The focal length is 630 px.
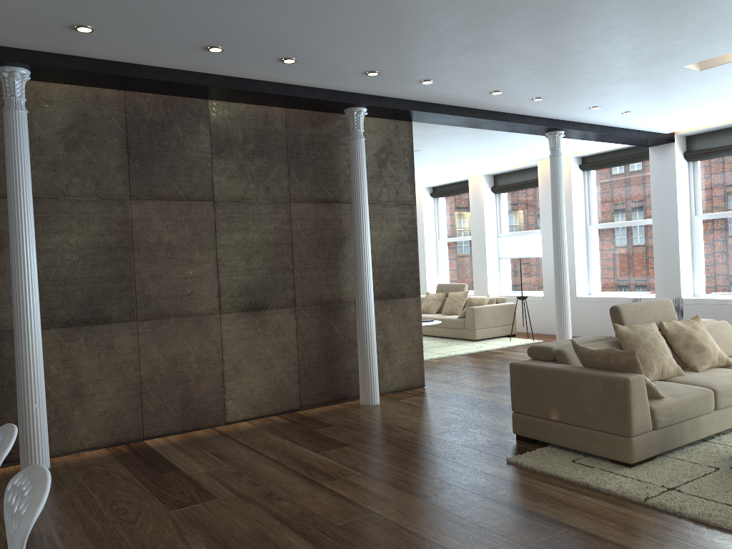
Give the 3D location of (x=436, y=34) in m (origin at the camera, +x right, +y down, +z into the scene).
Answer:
(0.51, -1.72, 4.56)

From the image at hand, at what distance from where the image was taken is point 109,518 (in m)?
3.60

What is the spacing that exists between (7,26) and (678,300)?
8.00 meters

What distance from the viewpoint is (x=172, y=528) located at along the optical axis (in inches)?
134

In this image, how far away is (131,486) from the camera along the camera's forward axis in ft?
13.6

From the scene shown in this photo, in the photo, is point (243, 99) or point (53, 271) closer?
point (53, 271)

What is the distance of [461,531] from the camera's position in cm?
320

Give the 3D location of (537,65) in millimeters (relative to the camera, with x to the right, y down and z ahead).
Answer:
(1461, -1784, 5408)

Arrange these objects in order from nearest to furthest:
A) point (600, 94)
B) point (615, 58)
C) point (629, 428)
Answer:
1. point (629, 428)
2. point (615, 58)
3. point (600, 94)

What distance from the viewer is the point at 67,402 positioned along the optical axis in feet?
16.2

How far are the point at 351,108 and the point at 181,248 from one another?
2.11 metres

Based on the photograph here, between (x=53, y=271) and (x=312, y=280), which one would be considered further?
(x=312, y=280)

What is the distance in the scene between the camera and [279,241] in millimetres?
5987

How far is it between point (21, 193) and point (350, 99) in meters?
2.92

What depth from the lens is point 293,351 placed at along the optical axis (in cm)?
605

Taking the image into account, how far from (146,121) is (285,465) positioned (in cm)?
305

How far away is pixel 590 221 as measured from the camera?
34.9 ft

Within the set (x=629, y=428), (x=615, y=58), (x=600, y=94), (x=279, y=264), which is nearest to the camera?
(x=629, y=428)

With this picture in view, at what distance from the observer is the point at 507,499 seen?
3.59m

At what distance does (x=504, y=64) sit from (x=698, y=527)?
377 centimetres

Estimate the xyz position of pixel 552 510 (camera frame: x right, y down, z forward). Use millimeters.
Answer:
(1003, 1268, 3401)

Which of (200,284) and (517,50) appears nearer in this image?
(517,50)

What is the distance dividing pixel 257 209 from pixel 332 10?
7.45 feet
